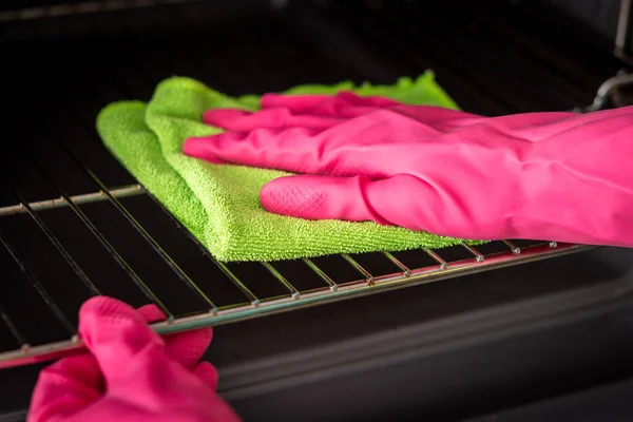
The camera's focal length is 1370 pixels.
Query: What is the depth value of the wire rack bar located at 141,230? In centimeters, please.
Result: 82.3 cm
Query: Quick check: width of the wire rack bar located at 141,230? In centimeters, please.
Result: 0.3 cm
